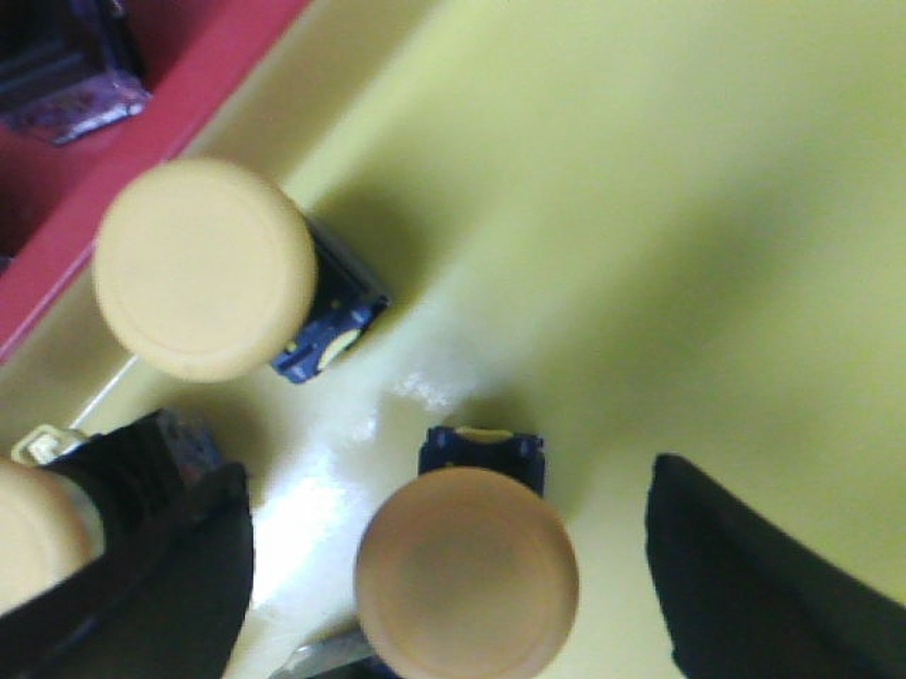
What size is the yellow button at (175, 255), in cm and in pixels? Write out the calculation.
Physical size ≈ 3.9 cm
Edges: (103, 219), (303, 319)
Size in the image = √((303 − 103)² + (319 − 219)²) = 224 px
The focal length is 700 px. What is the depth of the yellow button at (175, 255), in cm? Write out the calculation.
Depth = focal length × physical size ÷ size in the image = 700 × 3.9 ÷ 224 = 12.2 cm
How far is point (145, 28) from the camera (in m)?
0.201
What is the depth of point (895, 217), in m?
0.184
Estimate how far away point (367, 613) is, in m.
0.117
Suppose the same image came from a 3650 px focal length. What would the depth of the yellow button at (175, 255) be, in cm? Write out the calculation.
Depth = focal length × physical size ÷ size in the image = 3650 × 3.9 ÷ 224 = 63.5 cm
